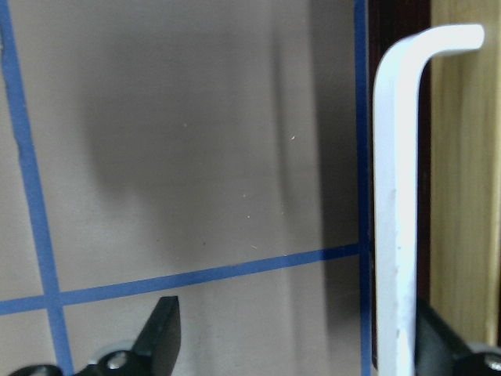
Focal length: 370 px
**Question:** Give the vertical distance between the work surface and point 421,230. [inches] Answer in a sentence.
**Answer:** Measured up from the work surface, point 421,230 is at 4.9 in.

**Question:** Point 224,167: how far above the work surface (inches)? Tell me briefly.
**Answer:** Point 224,167 is 0.0 in above the work surface.

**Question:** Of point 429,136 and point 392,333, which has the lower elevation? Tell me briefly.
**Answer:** The one that's lower is point 429,136.

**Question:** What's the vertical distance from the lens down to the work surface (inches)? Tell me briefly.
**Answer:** The camera is 10.5 in above the work surface.

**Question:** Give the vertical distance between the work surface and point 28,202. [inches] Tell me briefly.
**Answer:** Point 28,202 is 0.0 in above the work surface.

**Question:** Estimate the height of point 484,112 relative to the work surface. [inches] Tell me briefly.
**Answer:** Point 484,112 is 6.1 in above the work surface.

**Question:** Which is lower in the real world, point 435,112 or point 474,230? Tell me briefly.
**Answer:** The one that's lower is point 435,112.

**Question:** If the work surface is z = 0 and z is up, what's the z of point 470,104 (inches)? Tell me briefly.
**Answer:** Point 470,104 is 5.8 in above the work surface.

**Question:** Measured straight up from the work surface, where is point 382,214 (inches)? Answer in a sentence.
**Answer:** Relative to the work surface, the height of point 382,214 is 5.9 in.

